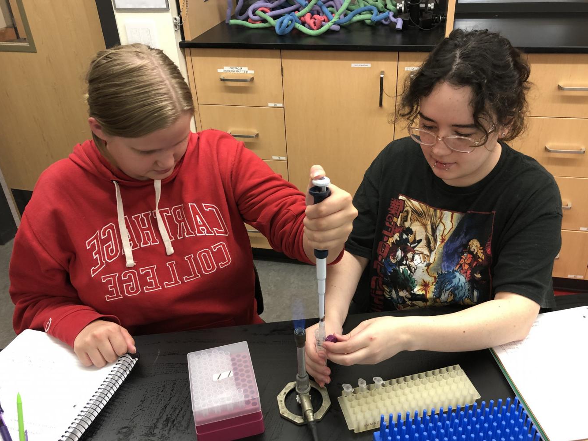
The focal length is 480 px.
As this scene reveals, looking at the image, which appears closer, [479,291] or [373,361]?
[373,361]

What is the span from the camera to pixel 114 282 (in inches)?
39.9

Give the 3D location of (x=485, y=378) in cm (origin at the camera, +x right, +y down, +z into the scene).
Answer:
(33, 27, 83)

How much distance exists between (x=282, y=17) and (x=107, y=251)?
1537 millimetres

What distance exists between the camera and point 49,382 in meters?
0.84

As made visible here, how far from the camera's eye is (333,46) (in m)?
1.96

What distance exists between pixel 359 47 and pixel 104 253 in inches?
53.8

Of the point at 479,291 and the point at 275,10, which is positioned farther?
the point at 275,10

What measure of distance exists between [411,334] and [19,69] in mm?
2509

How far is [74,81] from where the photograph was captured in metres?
2.47

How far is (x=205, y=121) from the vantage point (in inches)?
89.0

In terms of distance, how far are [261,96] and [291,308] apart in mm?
975

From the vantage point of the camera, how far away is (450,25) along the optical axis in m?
1.89

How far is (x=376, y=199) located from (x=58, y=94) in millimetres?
2062

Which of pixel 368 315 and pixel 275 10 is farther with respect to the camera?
pixel 275 10

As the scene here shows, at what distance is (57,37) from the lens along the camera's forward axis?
7.74 feet

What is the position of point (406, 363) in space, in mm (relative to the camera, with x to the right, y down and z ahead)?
(203, 258, 865)

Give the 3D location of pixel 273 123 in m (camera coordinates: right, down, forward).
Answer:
(-0.10, -0.44, 2.20)

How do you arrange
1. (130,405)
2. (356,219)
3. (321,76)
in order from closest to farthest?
(130,405)
(356,219)
(321,76)

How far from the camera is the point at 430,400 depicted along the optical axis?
0.77 m

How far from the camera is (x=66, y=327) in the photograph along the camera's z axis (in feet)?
2.99

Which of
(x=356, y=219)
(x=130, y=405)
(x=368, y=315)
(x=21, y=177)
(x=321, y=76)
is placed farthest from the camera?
(x=21, y=177)

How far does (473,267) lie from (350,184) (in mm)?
1296
